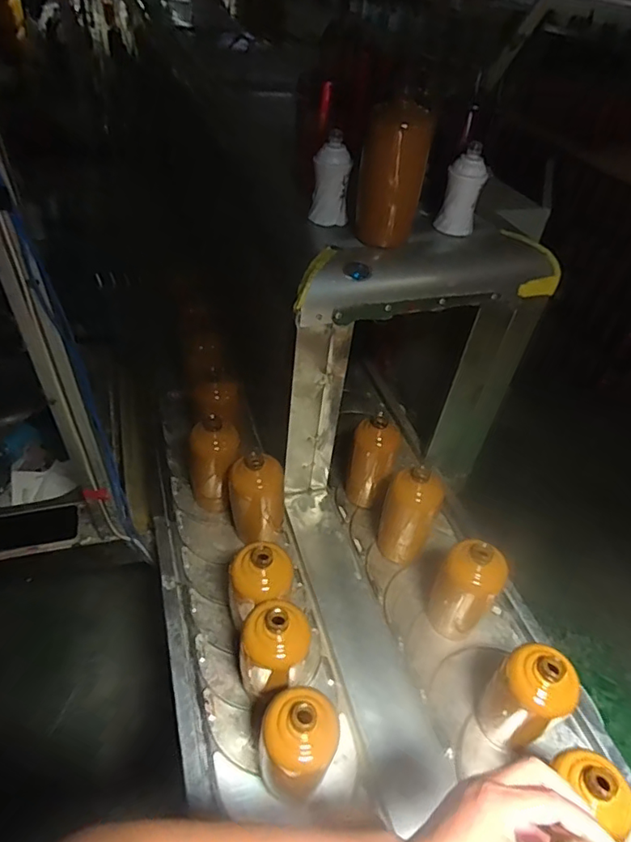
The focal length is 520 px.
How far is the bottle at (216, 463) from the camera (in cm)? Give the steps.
Endpoints: (220, 418), (199, 506)
Physical span ≈ 15.2 cm
Span in the image = √((220 − 199)² + (506 − 418)²) = 90 px
Distance = focal length × physical span / span in the image = 520 × 15.2 / 90 = 87.8 cm
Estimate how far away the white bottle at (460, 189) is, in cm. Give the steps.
Endpoints: (477, 141), (449, 236)
Physical span ≈ 14.2 cm
Span in the image = √((477 − 449)² + (236 − 141)²) = 99 px
Distance = focal length × physical span / span in the image = 520 × 14.2 / 99 = 74.6 cm
